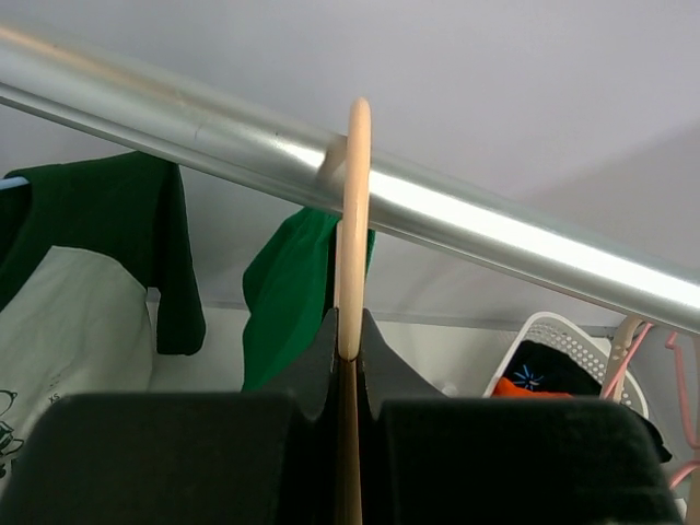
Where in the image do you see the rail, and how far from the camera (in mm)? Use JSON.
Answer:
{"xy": [492, 230], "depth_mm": 125}

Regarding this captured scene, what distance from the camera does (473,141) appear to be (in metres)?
0.437

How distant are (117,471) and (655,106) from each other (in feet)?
1.769

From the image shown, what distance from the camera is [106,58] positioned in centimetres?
9.9

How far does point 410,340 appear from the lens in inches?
28.04

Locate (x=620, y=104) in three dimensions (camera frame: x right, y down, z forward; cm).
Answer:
(26.5, -16.0, 42.0)

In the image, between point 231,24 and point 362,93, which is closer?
point 231,24

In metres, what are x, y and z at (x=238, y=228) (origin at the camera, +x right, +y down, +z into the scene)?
(-0.137, -0.045, 0.508)

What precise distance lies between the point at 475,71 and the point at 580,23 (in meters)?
0.088

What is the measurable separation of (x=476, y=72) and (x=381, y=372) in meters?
0.357

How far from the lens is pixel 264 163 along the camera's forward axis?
0.367 feet

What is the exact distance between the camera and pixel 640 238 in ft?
2.068

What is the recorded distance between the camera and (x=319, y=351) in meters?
0.103

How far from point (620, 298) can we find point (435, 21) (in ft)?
0.928

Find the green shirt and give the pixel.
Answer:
(290, 295)

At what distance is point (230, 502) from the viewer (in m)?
0.030

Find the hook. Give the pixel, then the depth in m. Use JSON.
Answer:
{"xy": [352, 219], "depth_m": 0.104}

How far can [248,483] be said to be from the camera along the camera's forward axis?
31 mm

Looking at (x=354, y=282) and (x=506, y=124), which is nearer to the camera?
(x=354, y=282)

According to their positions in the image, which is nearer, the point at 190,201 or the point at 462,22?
the point at 462,22
